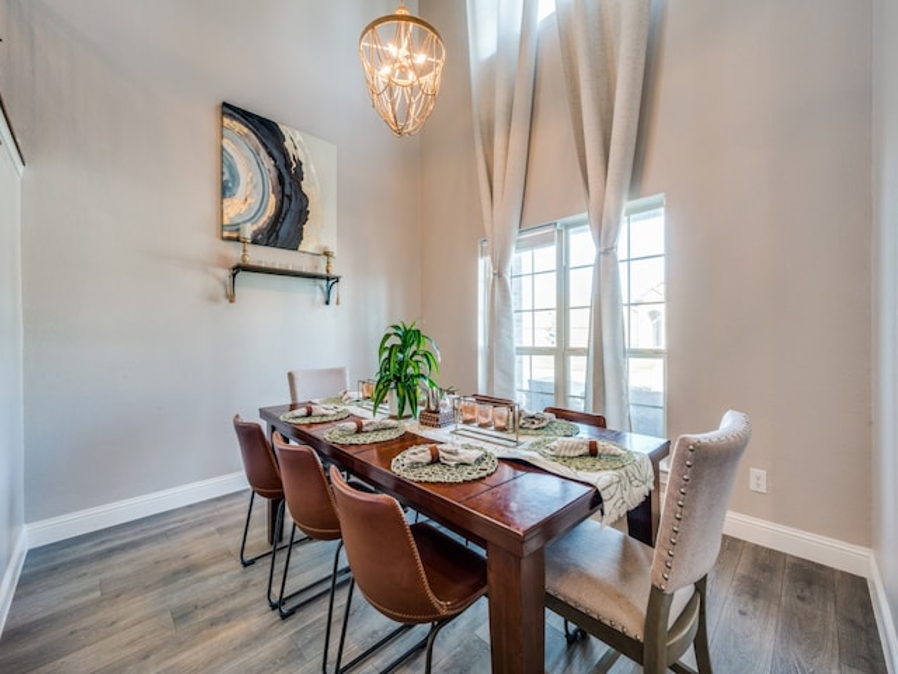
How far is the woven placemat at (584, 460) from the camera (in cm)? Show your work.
Opposite edges: (529, 444), (631, 463)
True span ≈ 36.3 cm
Apparent span = √((631 − 529)² + (463 − 444)²) = 104 px
Focal length ≈ 370 px
Distance = focal length × true span / apparent span = 370 × 36.3 / 104 = 129.1 cm
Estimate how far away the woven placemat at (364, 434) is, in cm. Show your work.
Opposite edges: (324, 437), (405, 427)
True span ≈ 36.5 cm
Apparent span = √((405 − 324)² + (437 − 427)²) = 82 px
Distance = focal length × true span / apparent span = 370 × 36.5 / 82 = 164.7 cm
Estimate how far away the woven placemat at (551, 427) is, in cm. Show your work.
Opposite edges: (519, 429), (579, 428)
True span ≈ 26.8 cm
Apparent span = √((579 − 519)² + (429 − 428)²) = 60 px
Distance = focal length × true span / apparent span = 370 × 26.8 / 60 = 165.3 cm
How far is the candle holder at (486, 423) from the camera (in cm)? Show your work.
Opposite edges: (453, 411), (519, 423)
True span ≈ 30.8 cm
Apparent span = √((519 − 453)² + (423 − 411)²) = 67 px
Distance = focal length × true span / apparent span = 370 × 30.8 / 67 = 170.1 cm
